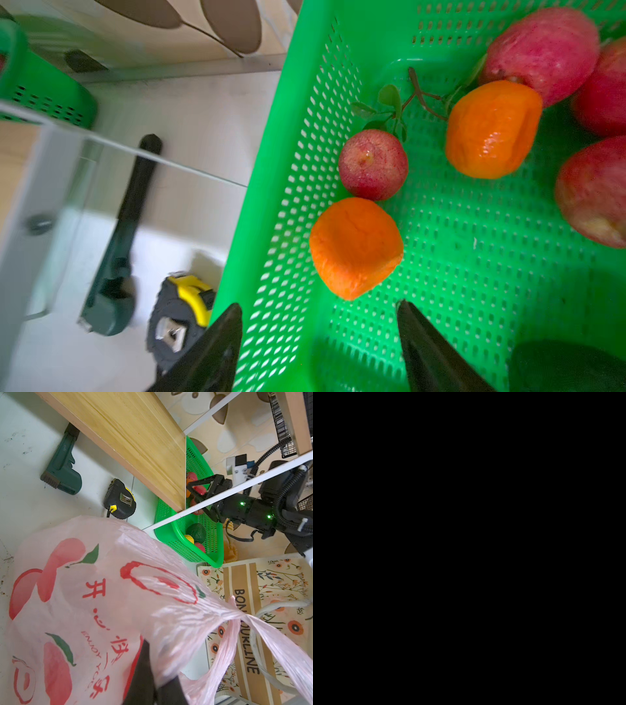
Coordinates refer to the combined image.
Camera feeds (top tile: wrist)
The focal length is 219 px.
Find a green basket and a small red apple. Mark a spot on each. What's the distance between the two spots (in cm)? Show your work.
Green basket: pixel (474, 271), depth ≈ 16.8 cm
Small red apple: pixel (372, 164), depth ≈ 15.9 cm
Difference across the image ≈ 11.0 cm
Depth difference = 16.8 - 15.9 = 0.9 cm
Straight-line distance = √(difference across the image² + depth difference²) = √(11.0² + 0.9²) = 11.0 cm
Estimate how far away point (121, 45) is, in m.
0.32
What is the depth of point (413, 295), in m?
0.18
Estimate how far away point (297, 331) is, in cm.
17.9
